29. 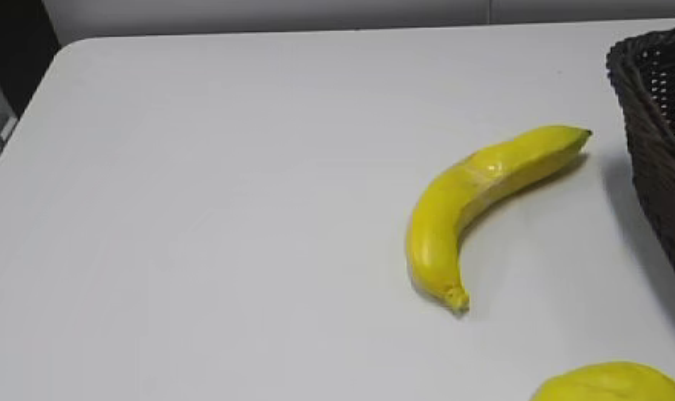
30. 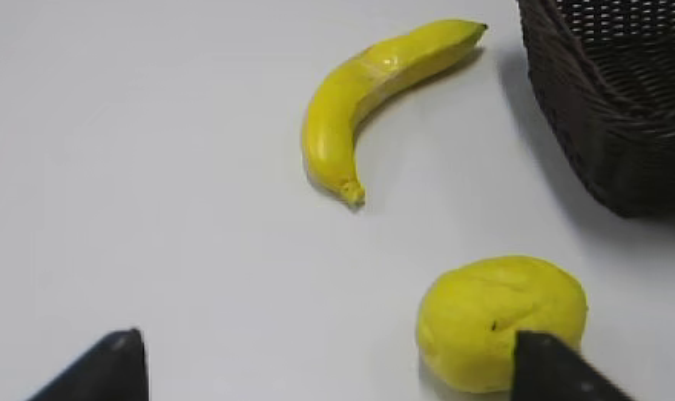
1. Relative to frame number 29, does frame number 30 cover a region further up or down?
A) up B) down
B)
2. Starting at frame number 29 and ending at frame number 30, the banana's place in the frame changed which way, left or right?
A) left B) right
A)
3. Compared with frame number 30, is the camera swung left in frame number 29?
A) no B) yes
B)
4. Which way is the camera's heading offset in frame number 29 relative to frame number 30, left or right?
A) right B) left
B)
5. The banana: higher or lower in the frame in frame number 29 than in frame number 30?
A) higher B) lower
B)
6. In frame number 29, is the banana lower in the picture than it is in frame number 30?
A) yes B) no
A)
